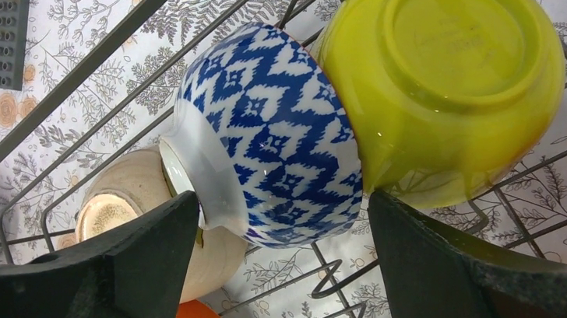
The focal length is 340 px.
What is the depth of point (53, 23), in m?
0.347
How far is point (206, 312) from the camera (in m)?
0.239
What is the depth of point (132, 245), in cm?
8.6
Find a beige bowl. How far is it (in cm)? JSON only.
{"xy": [129, 190], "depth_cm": 19.5}
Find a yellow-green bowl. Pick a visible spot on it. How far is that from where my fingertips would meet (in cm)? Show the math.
Where the fingertips would meet: pixel (283, 198), depth ≈ 14.9 cm
Yellow-green bowl: pixel (436, 51), depth ≈ 11.4 cm
Forward = object depth − fingertip depth = 11.4 − 14.9 = -3.5 cm
Right of the fingertips ≈ 5.2 cm
Down from the fingertips ≈ -5.4 cm
Total distance = √(forward² + right² + down²) = √((-3.5)² + 5.2² + (-5.4)²) = 8.3 cm
